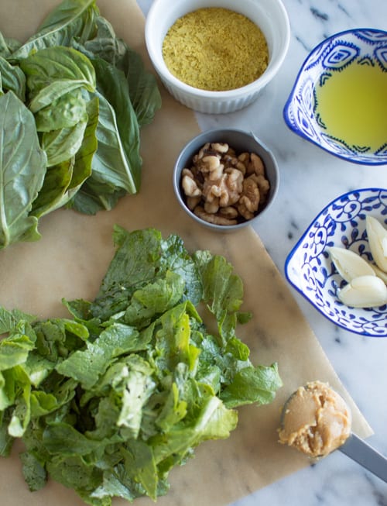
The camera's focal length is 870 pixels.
distance from camera to the yellow powder in ramekin? A rough figure will do. Answer: approximately 53 cm
What depth would a depth sensor at the camera report for the gray ceramic bowl @ (239, 147)? A rough figure will do. Answer: approximately 54 cm
What's the depth of the peeled garlic clove @ (350, 263) in this frame? A rough figure will do. Answer: approximately 52 cm
What distance is the basil leaf @ (56, 74) from the camera at? A rough figure will do. Answer: approximately 49 cm
Less than 100 cm between the lens and the surface at (214, 301)? Reply YES or NO. Answer: YES
Distance of the surface at (145, 74) from the lens? A rough figure will do. Answer: approximately 53 cm
Estimate the camera's range to the surface at (368, 269). A rough figure will do. Answer: approximately 51 cm
Along the viewing direction, how far away is the surface at (327, 162)? A rough figure will do. Answer: approximately 55 cm
